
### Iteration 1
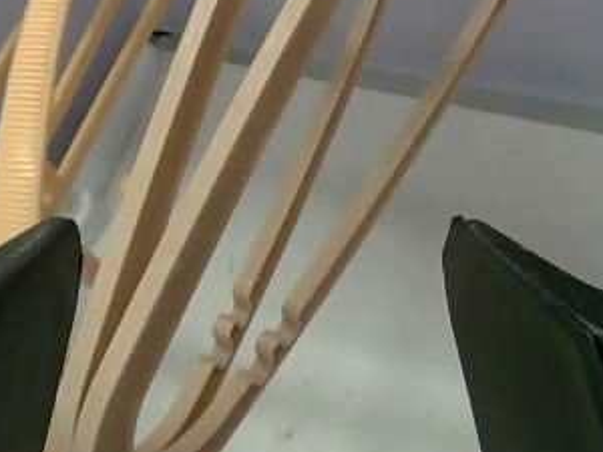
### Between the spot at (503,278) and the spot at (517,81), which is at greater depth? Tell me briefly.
The spot at (517,81), it's more distant.

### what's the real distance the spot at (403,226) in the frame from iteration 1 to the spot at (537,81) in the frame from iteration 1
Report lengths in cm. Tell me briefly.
Approximately 16.1 centimeters.


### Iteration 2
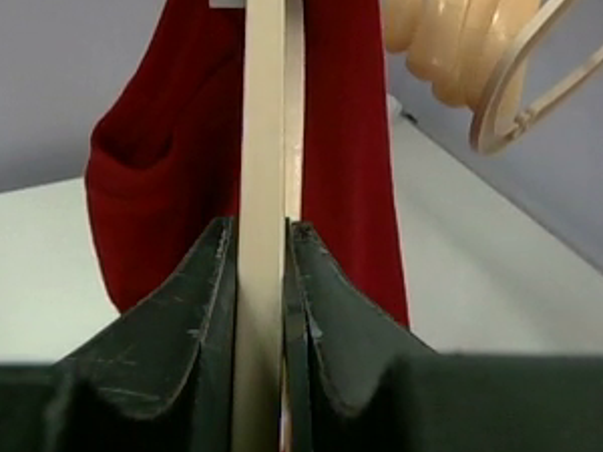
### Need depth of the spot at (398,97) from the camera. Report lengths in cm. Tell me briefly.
The camera is 105.1 centimeters from the spot at (398,97).

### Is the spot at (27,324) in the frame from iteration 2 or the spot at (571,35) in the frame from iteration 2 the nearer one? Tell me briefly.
I'd say the spot at (27,324) in the frame from iteration 2.


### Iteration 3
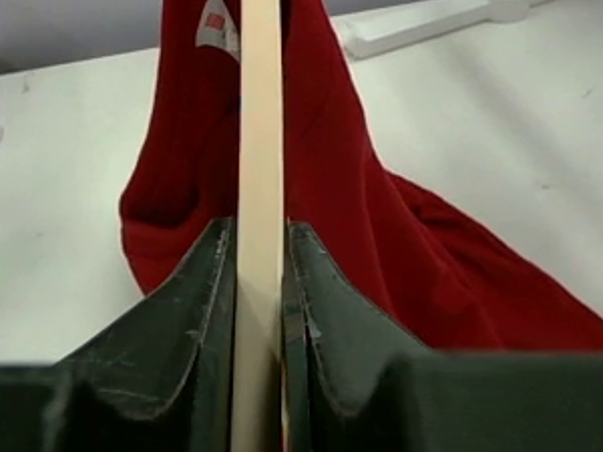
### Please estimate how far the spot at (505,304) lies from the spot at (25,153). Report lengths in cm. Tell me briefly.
Looks like 39.9 centimeters.

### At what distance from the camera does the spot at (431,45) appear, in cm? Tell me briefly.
I'd estimate 75.4 centimeters.

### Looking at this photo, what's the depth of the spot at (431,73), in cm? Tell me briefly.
Somewhere near 72.1 centimeters.

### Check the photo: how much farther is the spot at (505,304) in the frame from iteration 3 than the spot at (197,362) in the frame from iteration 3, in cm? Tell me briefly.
Just about 44.0 centimeters.

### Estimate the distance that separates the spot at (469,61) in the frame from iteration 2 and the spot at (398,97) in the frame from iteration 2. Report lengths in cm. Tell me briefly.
Around 62.5 centimeters.

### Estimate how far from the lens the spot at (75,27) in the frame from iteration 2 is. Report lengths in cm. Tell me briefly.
Somewhere near 75.9 centimeters.

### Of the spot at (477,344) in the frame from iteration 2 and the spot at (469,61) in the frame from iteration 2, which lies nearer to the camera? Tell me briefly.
The spot at (469,61) in the frame from iteration 2, I think.

